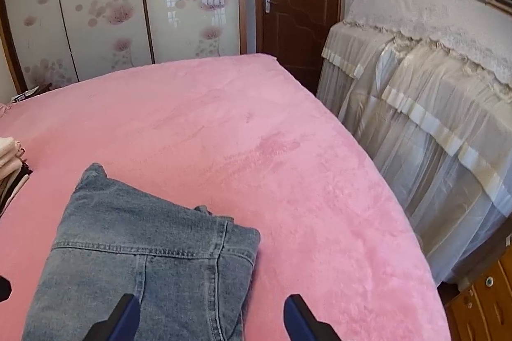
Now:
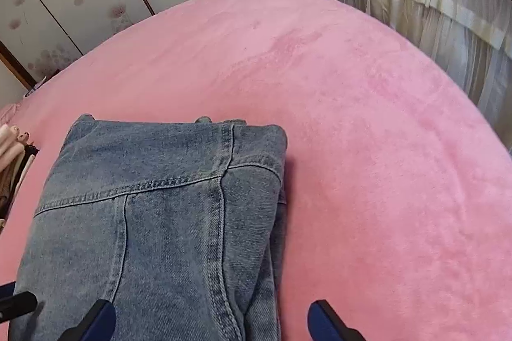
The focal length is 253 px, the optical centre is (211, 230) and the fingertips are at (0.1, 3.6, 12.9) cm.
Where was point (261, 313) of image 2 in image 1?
out of view
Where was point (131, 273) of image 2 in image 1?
[147, 311]
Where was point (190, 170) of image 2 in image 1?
[194, 247]
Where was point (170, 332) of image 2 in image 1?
out of view
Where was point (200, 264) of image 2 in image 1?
[204, 311]
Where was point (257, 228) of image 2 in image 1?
[238, 295]
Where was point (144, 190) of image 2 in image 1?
[160, 255]
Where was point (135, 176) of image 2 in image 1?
[151, 241]
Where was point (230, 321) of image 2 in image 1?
out of view
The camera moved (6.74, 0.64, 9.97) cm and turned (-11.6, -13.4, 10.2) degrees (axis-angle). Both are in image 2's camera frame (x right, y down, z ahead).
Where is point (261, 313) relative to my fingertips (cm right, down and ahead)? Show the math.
Match in image 1: out of view, so can't triangulate
Depth ≈ 14.2 cm
Right of the camera ≈ 3.0 cm
Down from the camera ≈ 4.9 cm
Offset = (right, down, depth) - fingertips = (3.0, 4.9, 14.2) - (0.1, 3.6, 12.9) = (2.9, 1.3, 1.3) cm
Between the fingers? maybe
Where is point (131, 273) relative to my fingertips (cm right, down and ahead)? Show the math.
Match in image 1: (147, 311)
Lens distortion: small
Without the rotation = (147, 311) rotated by (11.6, 13.4, -10.2) degrees = (219, 260)
Parallax in x = 219 - 131 = 88 px
Pixels from centre = 219 - 211 = 8 px
Depth = (focal length × move right - pixels from centre × move ahead) / parallax = (253 × 6.74 - 8 × 9.97) / 88 = (1705.22 - 79.76) / 88 = 1625.46 / 88 = 18.5 cm
Right of the camera ≈ -6.1 cm
Down from the camera ≈ 3.3 cm
Offset = (right, down, depth) - fingertips = (-6.1, 3.3, 18.5) - (0.1, 3.6, 12.9) = (-6.2, -0.3, 5.6) cm
Between the fingers? no
